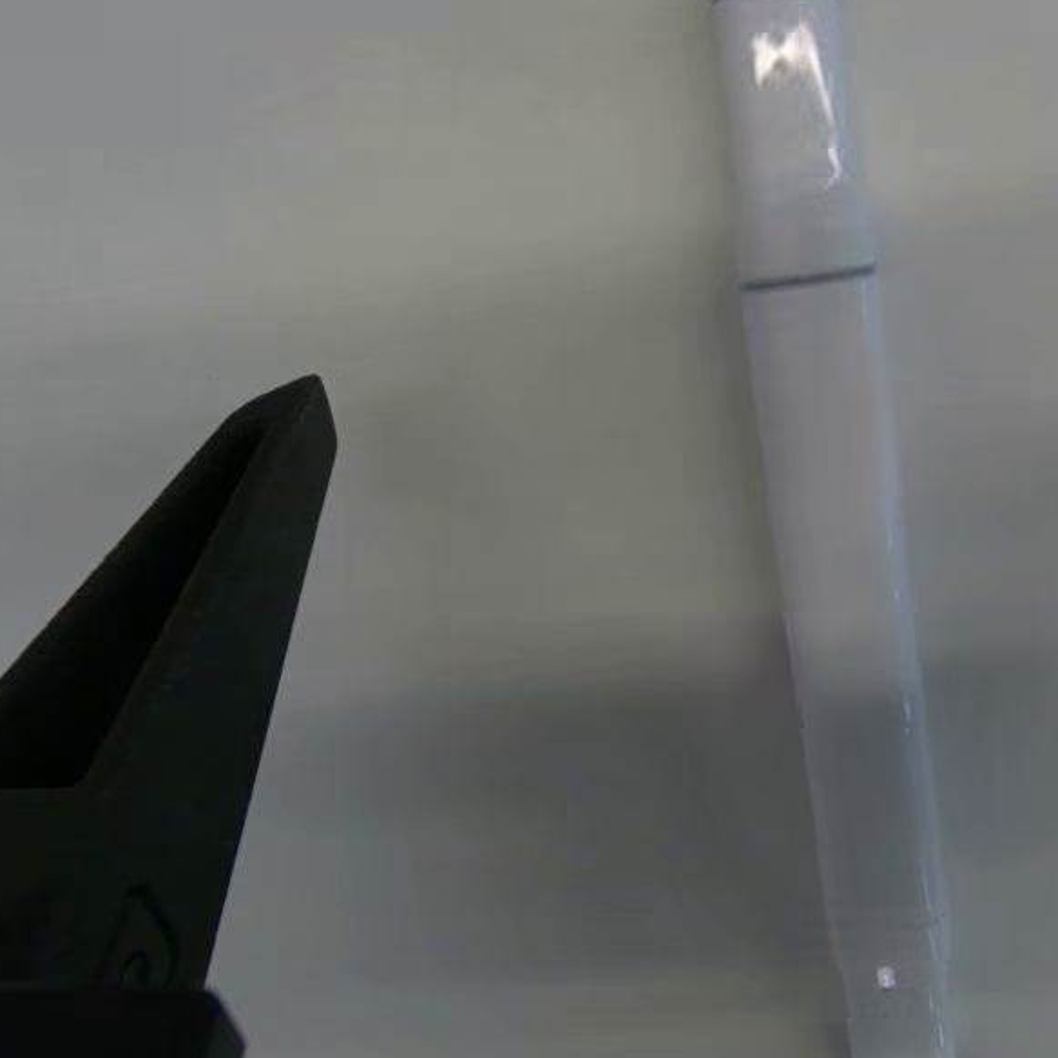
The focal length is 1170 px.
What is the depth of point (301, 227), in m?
0.146
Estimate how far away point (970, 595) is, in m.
0.151
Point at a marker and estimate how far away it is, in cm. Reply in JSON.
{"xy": [828, 526], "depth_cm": 15.0}
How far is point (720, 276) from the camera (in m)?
0.145
